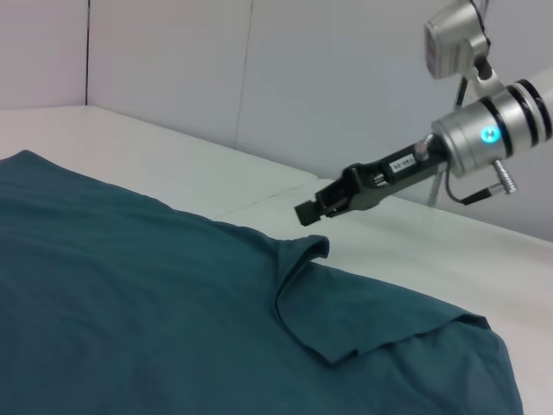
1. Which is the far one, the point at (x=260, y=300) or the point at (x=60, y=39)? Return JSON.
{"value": "point at (x=60, y=39)"}
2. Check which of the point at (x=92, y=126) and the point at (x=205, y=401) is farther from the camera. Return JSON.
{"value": "point at (x=92, y=126)"}
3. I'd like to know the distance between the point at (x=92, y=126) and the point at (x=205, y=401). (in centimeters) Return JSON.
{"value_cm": 76.8}
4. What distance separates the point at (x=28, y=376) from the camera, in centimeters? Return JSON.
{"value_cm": 33.7}
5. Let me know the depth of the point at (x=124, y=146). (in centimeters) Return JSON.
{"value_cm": 89.9}
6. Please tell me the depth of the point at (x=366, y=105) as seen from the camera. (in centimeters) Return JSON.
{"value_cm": 87.2}
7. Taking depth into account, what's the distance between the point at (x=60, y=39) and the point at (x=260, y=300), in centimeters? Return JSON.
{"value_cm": 84.5}
